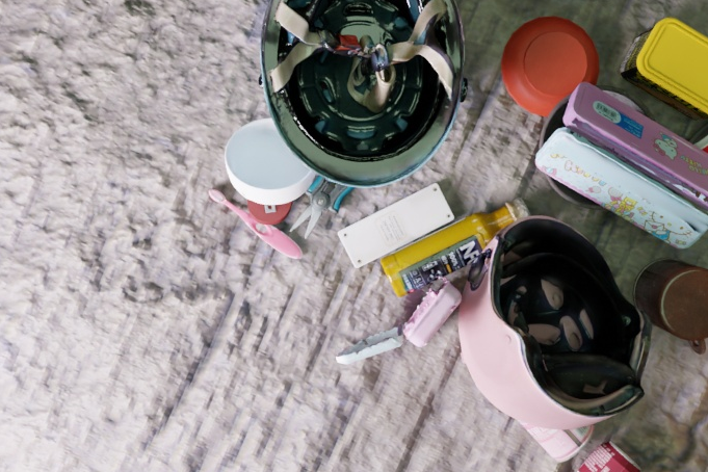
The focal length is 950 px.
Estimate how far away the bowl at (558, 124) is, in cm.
114.8
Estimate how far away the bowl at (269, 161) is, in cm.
110.8
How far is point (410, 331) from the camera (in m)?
1.046
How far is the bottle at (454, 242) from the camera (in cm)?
114.9
